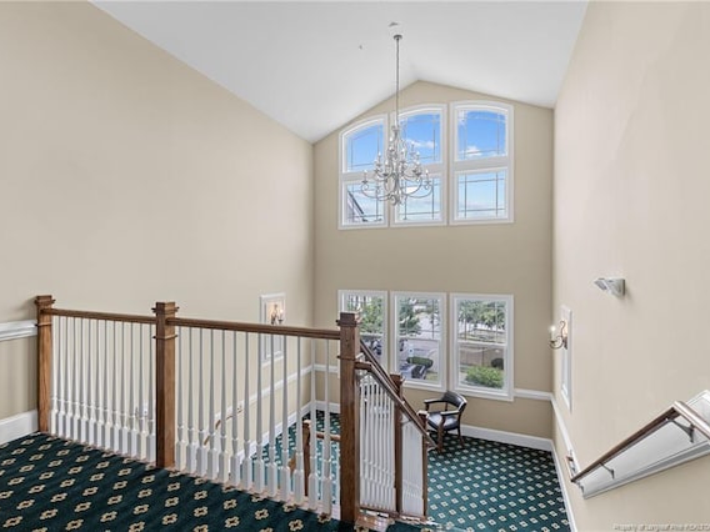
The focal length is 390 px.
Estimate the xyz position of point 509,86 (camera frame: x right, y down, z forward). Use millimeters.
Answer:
(2333, -2717, 5993)

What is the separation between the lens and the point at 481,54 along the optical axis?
5.24m

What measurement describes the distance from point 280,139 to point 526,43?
3960mm

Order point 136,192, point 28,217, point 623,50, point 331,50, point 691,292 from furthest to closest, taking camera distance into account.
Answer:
point 331,50, point 136,192, point 28,217, point 623,50, point 691,292

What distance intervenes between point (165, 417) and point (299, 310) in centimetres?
475

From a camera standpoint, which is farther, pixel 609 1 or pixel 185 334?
pixel 185 334

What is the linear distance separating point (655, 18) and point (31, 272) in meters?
4.57

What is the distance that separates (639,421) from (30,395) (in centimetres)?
435

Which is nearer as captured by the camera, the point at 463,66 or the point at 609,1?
the point at 609,1

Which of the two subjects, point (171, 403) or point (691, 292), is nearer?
point (691, 292)

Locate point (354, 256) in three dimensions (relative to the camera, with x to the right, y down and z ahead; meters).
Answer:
(-0.02, -0.18, 7.63)

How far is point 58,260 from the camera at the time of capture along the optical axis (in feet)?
11.1

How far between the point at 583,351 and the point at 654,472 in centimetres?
224

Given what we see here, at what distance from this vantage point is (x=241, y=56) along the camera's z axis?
4883 millimetres

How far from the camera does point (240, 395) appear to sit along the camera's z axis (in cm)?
548

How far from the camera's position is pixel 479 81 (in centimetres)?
620

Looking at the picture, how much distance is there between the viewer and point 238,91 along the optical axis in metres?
5.56

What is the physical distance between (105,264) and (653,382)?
14.4ft

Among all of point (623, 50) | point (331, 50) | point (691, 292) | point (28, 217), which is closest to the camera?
point (691, 292)

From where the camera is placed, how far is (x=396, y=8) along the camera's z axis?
14.9ft

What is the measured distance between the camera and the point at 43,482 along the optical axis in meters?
2.43

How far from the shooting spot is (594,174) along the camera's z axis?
341 centimetres

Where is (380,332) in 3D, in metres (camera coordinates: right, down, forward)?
(0.48, 1.28, 7.51)
